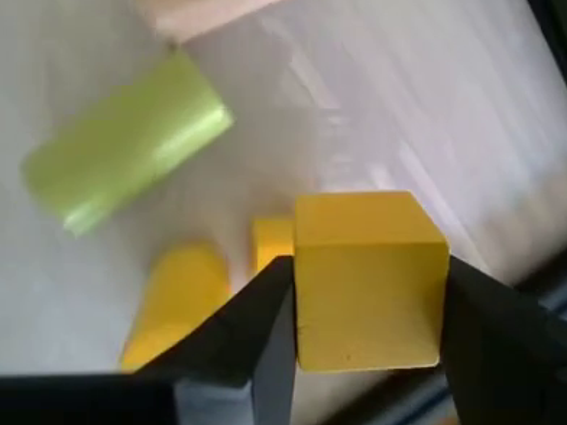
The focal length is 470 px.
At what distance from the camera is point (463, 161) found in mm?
187

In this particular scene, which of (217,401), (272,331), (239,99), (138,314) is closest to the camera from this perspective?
(217,401)

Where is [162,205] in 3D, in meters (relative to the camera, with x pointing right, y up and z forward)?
(-0.044, 0.002, 0.178)

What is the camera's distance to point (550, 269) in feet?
0.660

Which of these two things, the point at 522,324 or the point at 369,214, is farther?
the point at 369,214

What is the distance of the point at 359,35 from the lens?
6.65 inches

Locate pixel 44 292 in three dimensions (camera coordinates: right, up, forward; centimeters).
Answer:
(-8.9, -3.0, 18.2)

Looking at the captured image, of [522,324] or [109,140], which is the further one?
[109,140]

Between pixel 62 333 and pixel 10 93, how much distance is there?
3.56 inches

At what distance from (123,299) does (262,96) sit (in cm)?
9.5

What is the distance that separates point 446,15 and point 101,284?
0.164m

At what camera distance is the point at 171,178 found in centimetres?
17.6

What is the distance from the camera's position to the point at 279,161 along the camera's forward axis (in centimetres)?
17.9

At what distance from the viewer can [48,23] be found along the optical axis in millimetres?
158

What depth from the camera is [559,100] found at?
18.4 centimetres

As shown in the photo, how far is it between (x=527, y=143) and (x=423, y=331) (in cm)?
12.8

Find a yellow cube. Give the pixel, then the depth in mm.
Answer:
[365,298], 94 mm

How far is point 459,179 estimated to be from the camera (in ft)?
0.619

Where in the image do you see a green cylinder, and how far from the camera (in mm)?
(128, 142), 144 mm
